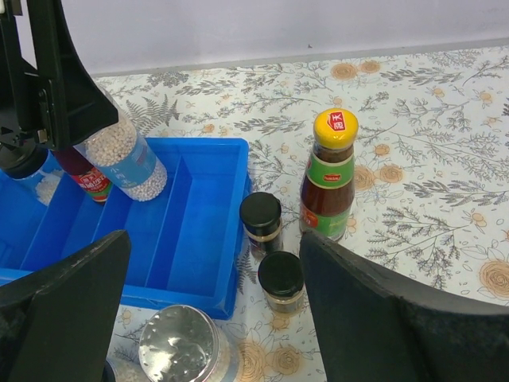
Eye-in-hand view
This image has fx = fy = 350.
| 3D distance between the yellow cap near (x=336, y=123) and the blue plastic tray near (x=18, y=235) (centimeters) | 46.3 |
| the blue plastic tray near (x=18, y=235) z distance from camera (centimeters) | 50.1 |
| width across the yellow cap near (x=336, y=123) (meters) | 0.031 |
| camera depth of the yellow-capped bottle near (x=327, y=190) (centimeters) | 31.0 |
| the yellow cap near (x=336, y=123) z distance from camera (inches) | 10.4 |
